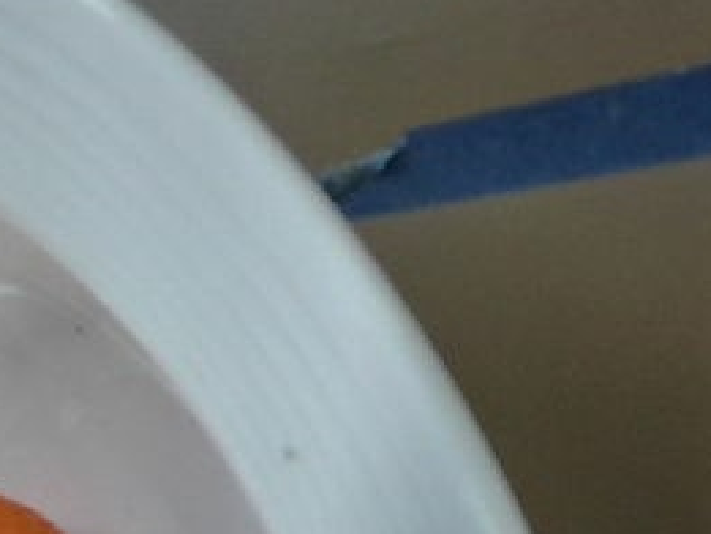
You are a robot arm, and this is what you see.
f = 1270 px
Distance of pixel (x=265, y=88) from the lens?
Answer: about 170 mm
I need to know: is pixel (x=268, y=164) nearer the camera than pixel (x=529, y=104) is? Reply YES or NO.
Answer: YES
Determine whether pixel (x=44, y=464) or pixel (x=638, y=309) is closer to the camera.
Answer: pixel (x=638, y=309)
